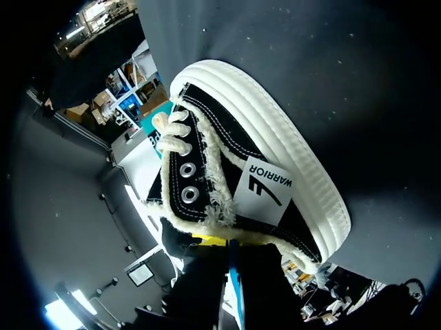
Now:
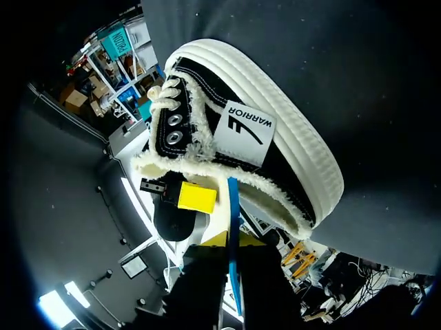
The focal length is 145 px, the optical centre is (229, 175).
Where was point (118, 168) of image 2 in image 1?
[121, 175]
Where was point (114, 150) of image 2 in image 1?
[116, 157]
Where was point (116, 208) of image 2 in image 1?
[121, 215]
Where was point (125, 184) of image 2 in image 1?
[129, 192]
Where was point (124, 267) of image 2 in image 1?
[130, 275]
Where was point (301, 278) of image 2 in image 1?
[307, 280]
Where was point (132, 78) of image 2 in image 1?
[133, 86]
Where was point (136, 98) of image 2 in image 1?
[138, 106]
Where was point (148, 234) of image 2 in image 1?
[154, 242]
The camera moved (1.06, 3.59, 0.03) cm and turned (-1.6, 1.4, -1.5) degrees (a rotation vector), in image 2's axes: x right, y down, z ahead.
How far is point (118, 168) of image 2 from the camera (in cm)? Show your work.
Match in image 1: (121, 175)
Lens distortion: too large to triangulate
Depth by eye ≈ 285.0 cm
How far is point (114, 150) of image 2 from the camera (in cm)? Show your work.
Match in image 1: (116, 157)
Lens distortion: too large to triangulate
Depth by eye ≈ 280.7 cm
